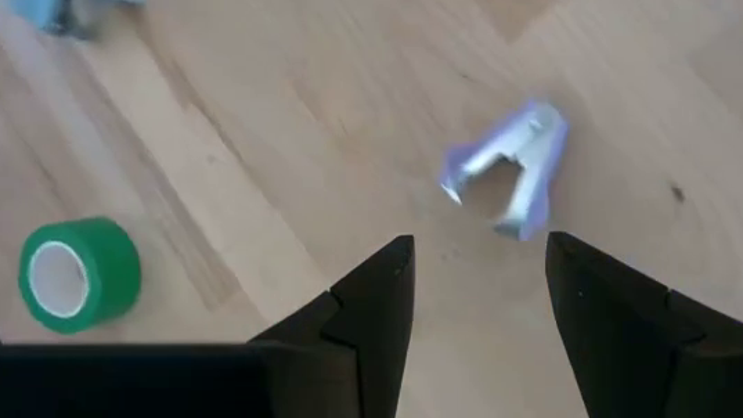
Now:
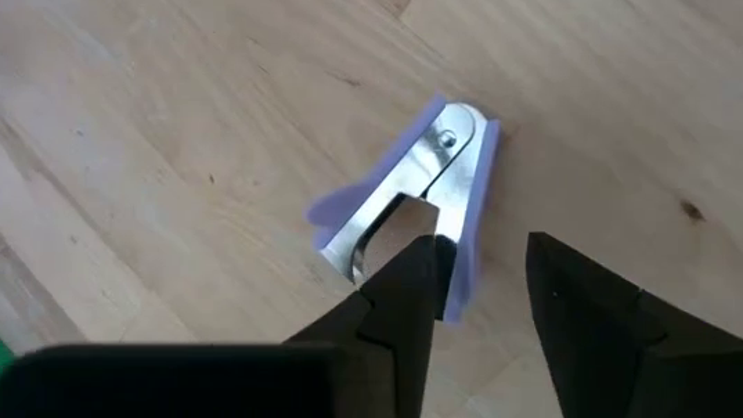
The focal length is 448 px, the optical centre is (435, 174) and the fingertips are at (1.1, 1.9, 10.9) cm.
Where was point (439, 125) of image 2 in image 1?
[531, 117]
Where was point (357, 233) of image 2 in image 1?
[465, 175]
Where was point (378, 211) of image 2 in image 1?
[481, 163]
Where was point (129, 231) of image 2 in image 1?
[263, 160]
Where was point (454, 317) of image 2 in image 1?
[528, 235]
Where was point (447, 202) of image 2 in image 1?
[527, 165]
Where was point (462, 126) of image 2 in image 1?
[547, 121]
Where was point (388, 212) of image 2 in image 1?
[487, 165]
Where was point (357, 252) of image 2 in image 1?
[467, 186]
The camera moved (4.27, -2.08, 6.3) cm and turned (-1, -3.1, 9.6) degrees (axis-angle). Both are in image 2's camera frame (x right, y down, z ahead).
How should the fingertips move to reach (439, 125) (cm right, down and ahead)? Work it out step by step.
Match in image 1: (531, 117)
Lens distortion: small
With the camera's turn undone = (531, 117) rotated by (1, 3.1, -9.6) degrees = (545, 91)
Disparity in x = 545 − 439 = 106 px
Pixels from centre = 545 − 435 = 110 px
Depth = (focal length × move right − pixels from centre × move ahead) ÷ disparity = (448 × 4.27 − 110 × 6.3) ÷ 106 = (1912.96 − 693) ÷ 106 = 1219.96 ÷ 106 = 11.5 cm
Right of the camera = (x − centre x) × depth ÷ focal length = (439 − 435) × 11.5 ÷ 448 = 0.1 cm
Down from the camera = (y − centre y) × depth ÷ focal length = (125 − 174) × 11.5 ÷ 448 = -1.3 cm
Offset = (right, down, depth) − fingertips = (0.1, -1.3, 11.5) − (1.1, 1.9, 10.9) = (-1.0, -3.2, 0.6) cm
Would closing now pinch that exact spot? no
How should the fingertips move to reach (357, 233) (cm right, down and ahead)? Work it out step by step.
Match in image 1: (465, 175)
Lens distortion: small
With the camera's turn undone = (465, 175) rotated by (1, 3.1, -9.6) degrees = (488, 160)
Disparity in x = 488 − 357 = 131 px
Pixels from centre = 488 − 435 = 53 px
Depth = (focal length × move right − pixels from centre × move ahead) ÷ disparity = (448 × 4.27 − 53 × 6.3) ÷ 131 = (1912.96 − 333.9) ÷ 131 = 1579.06 ÷ 131 = 12.1 cm
Right of the camera = (x − centre x) × depth ÷ focal length = (357 − 435) × 12.1 ÷ 448 = -2.1 cm
Down from the camera = (y − centre y) × depth ÷ focal length = (233 − 174) × 12.1 ÷ 448 = 1.6 cm
Offset = (right, down, depth) − fingertips = (-2.1, 1.6, 12.1) − (1.1, 1.9, 10.9) = (-3.2, -0.3, 1.2) cm
Would closing now pinch that exact spot? maybe
